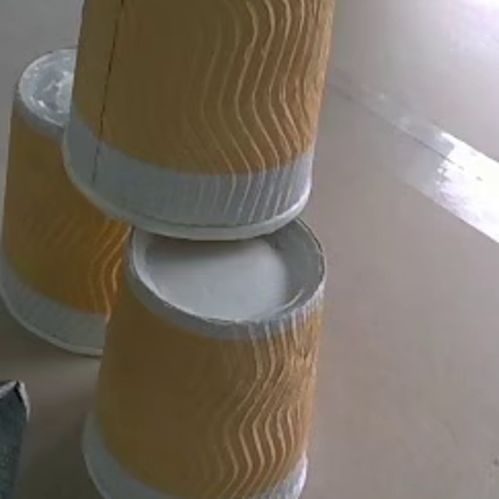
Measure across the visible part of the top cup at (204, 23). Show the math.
Real size ≈ 5.7 cm
Opposite edges: (85, 7), (327, 41)
Apparent size = √((327 - 85)² + (41 - 7)²) = 244 px
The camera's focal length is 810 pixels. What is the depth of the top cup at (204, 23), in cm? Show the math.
Depth = focal length × real size / apparent size = 810 × 5.7 / 244 = 18.9 cm
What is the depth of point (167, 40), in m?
0.177
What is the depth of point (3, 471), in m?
0.093
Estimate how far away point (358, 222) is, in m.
0.357
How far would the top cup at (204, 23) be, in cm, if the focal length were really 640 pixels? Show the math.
Depth = focal length × real size / apparent size = 640 × 5.7 / 244 = 15.0 cm
